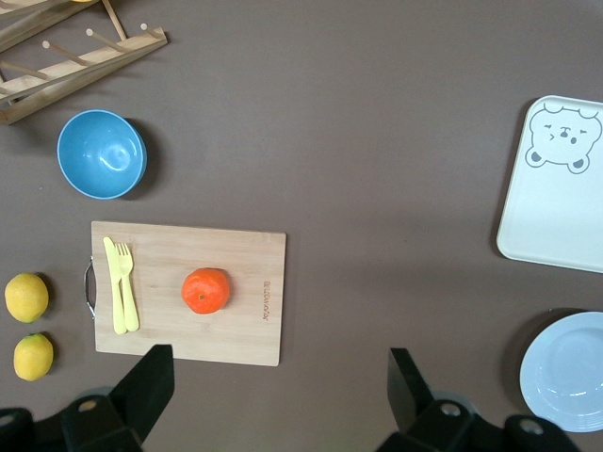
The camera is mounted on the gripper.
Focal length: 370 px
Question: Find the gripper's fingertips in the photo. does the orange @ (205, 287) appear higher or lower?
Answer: higher

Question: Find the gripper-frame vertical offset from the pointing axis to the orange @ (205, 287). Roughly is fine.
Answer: down 6 cm

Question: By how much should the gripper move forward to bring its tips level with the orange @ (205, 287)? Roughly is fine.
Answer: 40 cm

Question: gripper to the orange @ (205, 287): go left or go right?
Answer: left

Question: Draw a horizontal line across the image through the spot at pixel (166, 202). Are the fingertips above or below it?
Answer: below

